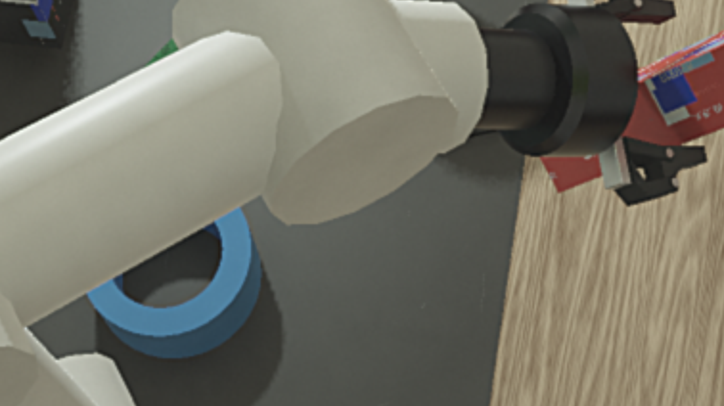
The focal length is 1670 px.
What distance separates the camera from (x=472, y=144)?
1.136 metres

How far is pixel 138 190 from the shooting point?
650 mm

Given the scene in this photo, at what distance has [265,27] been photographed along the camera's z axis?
692 mm

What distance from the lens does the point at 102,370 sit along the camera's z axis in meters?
0.904

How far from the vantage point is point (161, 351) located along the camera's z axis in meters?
1.082

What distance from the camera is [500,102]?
76.6 cm

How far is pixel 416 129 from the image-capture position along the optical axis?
0.710m
